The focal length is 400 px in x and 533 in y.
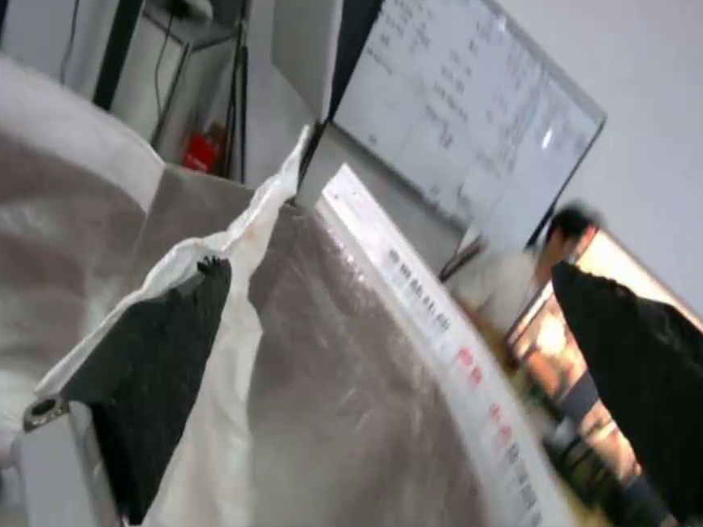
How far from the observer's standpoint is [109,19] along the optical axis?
3.561ft

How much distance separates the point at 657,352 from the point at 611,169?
9.893ft

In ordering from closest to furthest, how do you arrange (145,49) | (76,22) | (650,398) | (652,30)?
(650,398), (76,22), (145,49), (652,30)

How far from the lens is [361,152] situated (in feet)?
8.880

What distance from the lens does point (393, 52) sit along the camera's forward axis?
7.868ft

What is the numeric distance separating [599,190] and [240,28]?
239.9 centimetres

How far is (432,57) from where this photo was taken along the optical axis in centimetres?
239.6

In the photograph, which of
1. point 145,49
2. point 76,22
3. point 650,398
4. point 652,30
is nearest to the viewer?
point 650,398

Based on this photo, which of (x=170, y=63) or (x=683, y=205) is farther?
(x=683, y=205)

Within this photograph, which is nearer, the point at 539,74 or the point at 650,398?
the point at 650,398

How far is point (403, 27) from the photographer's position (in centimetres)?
235.1

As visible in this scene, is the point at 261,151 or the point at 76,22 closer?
the point at 76,22

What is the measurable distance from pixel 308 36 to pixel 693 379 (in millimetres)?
1546

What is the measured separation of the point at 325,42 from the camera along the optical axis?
1389 mm

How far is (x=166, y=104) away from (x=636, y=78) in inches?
105.26

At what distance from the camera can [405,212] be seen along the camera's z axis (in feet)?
9.260

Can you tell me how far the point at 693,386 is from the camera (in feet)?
0.249

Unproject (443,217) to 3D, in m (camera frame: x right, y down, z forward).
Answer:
(0.639, -0.240, 2.758)

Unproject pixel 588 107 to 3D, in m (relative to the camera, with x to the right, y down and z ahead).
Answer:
(1.509, -0.746, 2.485)

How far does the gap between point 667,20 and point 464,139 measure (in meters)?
1.270

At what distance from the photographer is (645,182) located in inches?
101.42

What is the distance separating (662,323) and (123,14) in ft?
4.374

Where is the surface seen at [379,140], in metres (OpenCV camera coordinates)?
(0.179, -0.594, 2.565)
